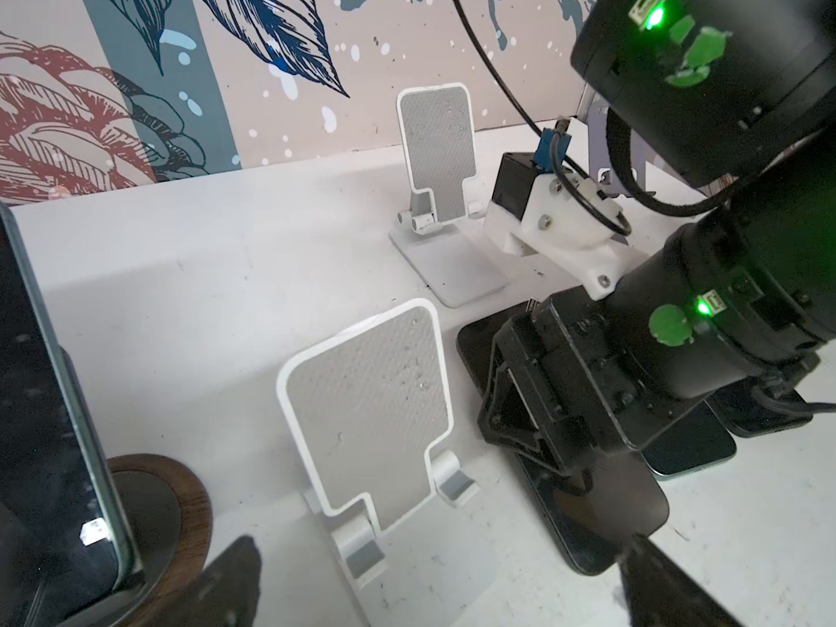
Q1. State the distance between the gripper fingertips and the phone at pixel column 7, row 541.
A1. 5.7 inches

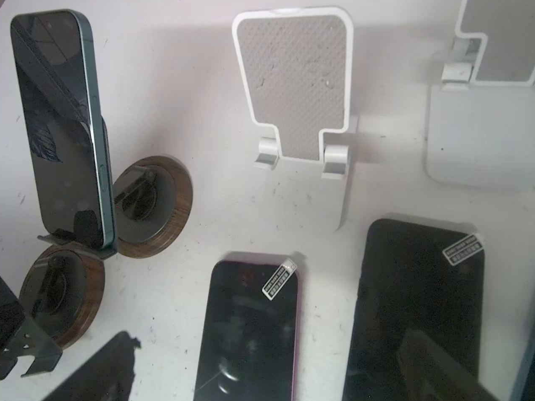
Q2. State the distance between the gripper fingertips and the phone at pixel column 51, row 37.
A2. 8.2 inches

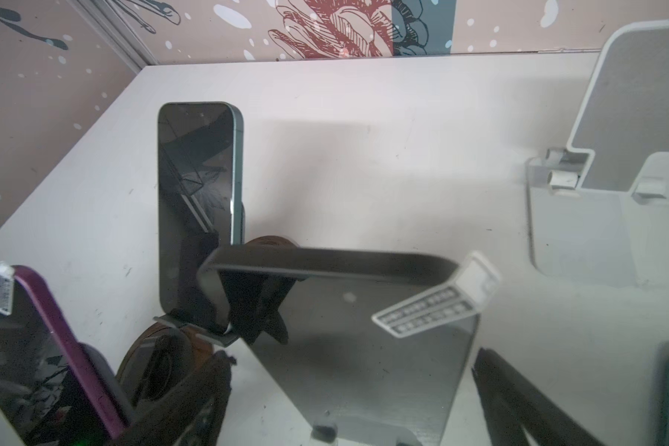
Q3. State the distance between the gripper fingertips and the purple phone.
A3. 7.7 inches

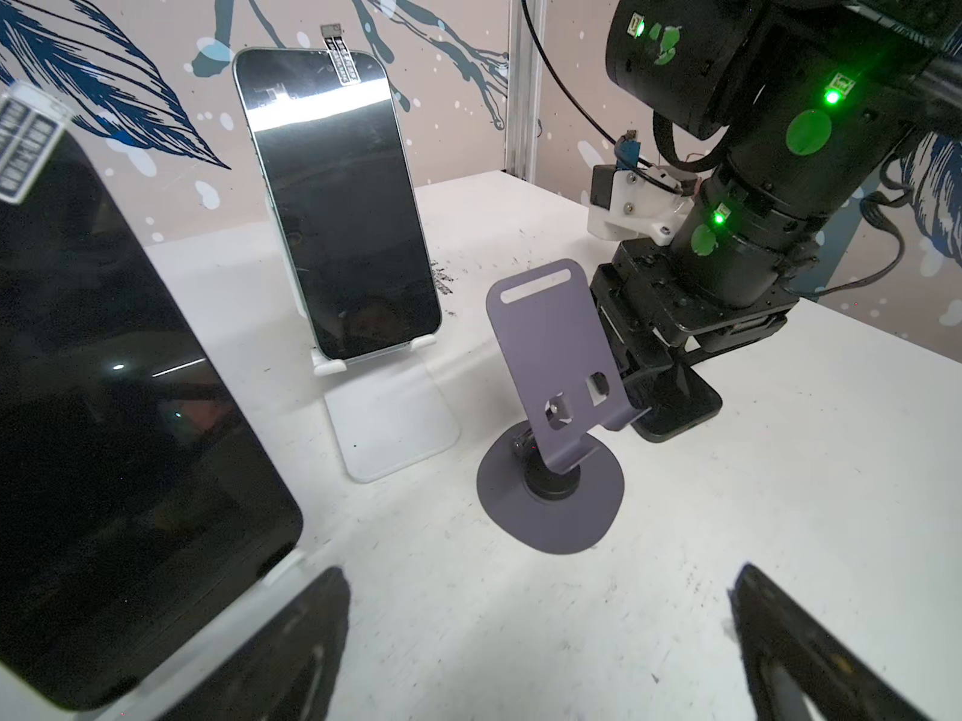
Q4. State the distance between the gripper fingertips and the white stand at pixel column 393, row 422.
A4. 7.1 inches

